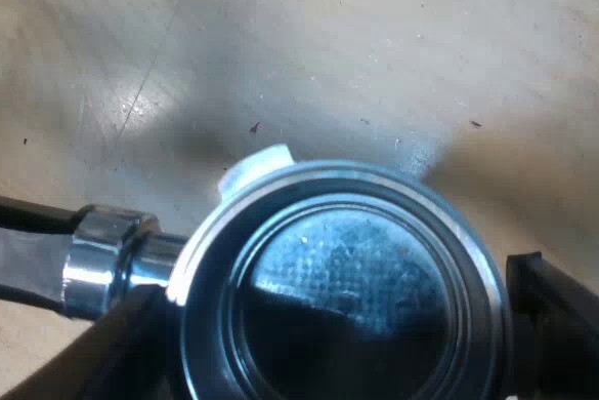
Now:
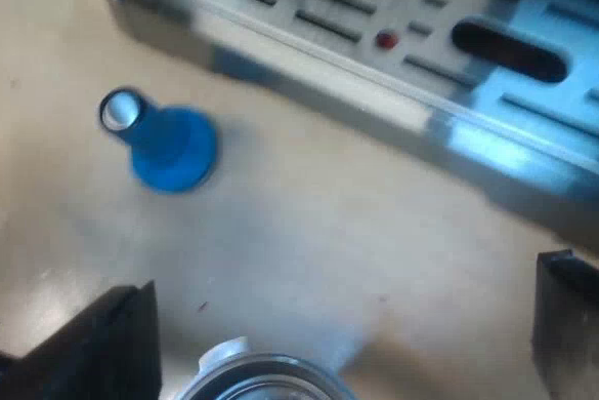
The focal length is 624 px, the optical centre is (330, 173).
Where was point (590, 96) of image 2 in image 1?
out of view
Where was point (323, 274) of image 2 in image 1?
[397, 93]
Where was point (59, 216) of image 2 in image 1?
[77, 20]
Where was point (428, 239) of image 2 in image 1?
[540, 47]
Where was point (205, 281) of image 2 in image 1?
[253, 101]
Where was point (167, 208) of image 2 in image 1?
[202, 9]
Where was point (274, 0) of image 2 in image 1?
out of view
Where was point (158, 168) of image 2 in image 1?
out of view
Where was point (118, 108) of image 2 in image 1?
out of view
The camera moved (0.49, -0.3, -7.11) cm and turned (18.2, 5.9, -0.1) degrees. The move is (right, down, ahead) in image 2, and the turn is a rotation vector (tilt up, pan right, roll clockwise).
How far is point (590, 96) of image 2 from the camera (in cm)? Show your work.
Same point in image 1: out of view, so can't triangulate
Estimated depth ≈ 27.8 cm
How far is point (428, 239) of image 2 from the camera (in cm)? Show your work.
Same point in image 1: (540, 47)
Lens distortion: small
Corrected for the turn = (540, 47) rotated by (-18.2, -5.9, 0.1) degrees = (468, 248)
Shift in x = 468 − 428 = 40 px
Pixels from centre = 468 − 330 = 138 px
Depth = (focal length × move right − pixels from centre × move ahead) ÷ shift = (624 × 0.49 − 138 × (-7.11)) ÷ 40 = (305.76 − (-981.18)) ÷ 40 = 1286.94 ÷ 40 = 32.2 cm
